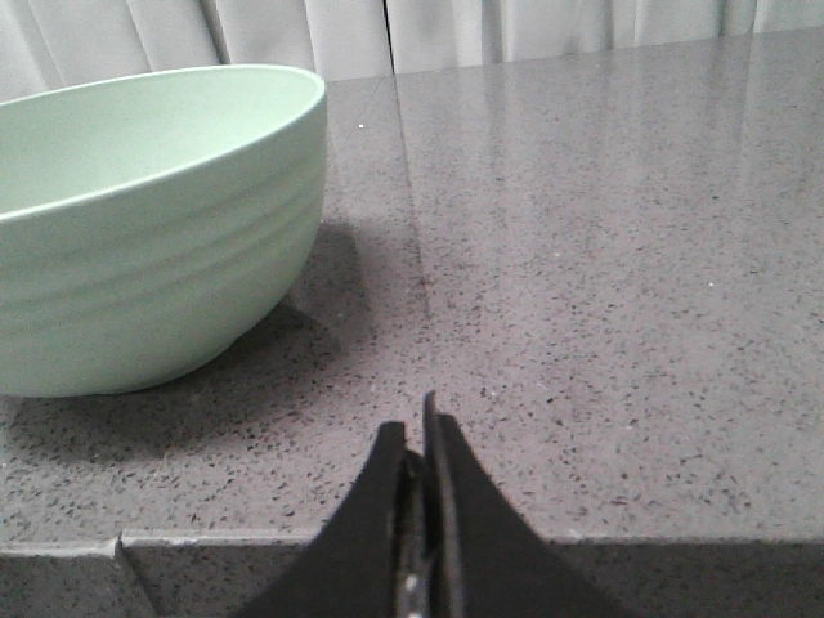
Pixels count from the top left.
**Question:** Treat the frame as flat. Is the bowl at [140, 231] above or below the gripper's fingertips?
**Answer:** The bowl at [140, 231] appears above the gripper's fingertips in the frame.

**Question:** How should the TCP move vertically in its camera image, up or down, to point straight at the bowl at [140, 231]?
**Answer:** Up.

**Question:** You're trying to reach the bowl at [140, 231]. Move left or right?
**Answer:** Left for the bowl at [140, 231].

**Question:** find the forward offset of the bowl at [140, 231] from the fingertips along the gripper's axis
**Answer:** Close to 7.8 centimeters.

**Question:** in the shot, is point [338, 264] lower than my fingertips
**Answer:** No.

